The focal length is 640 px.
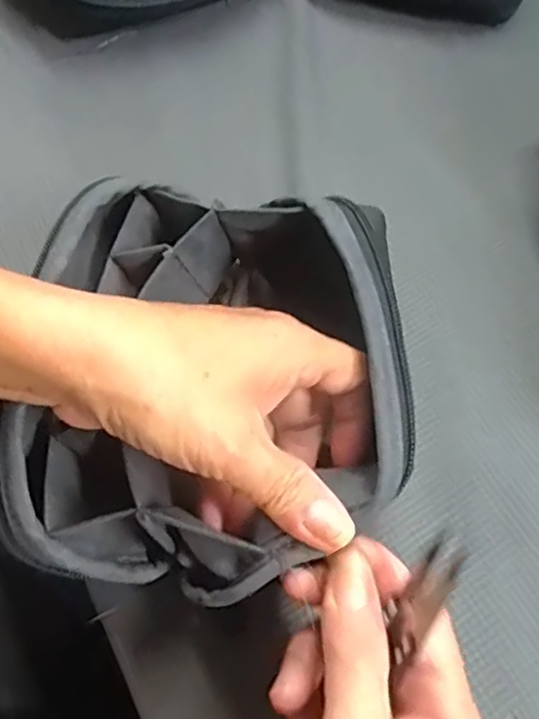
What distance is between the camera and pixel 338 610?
0.213 meters

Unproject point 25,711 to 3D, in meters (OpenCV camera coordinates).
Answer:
(-0.136, 0.194, 0.383)

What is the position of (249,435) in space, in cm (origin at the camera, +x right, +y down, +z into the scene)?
(-0.6, 2.3, 20.3)

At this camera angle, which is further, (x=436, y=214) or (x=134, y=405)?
(x=436, y=214)

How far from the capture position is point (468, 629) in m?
0.308

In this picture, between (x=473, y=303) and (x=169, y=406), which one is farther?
(x=473, y=303)

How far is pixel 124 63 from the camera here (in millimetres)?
432

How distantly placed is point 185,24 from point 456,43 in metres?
0.188

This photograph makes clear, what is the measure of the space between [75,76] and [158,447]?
0.341 metres

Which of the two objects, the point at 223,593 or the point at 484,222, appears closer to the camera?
the point at 223,593

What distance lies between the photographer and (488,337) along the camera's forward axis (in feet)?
1.207

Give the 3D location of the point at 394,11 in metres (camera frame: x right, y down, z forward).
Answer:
(0.088, -0.244, 0.428)

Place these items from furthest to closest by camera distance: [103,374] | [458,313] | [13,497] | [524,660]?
[458,313] > [524,660] > [13,497] > [103,374]

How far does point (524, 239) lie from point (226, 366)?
0.258m

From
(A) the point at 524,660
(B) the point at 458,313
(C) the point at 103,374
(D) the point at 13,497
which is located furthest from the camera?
(B) the point at 458,313

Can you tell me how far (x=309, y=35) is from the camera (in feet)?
1.404

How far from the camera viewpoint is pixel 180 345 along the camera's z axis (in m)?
0.199

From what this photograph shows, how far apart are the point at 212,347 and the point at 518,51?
352 millimetres

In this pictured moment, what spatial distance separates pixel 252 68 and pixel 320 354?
0.944ft

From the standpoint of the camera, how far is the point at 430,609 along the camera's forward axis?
0.202 metres

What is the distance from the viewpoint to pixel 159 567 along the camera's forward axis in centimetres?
24.9

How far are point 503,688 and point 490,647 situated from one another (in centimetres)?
1.5

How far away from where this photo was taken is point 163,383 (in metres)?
0.192
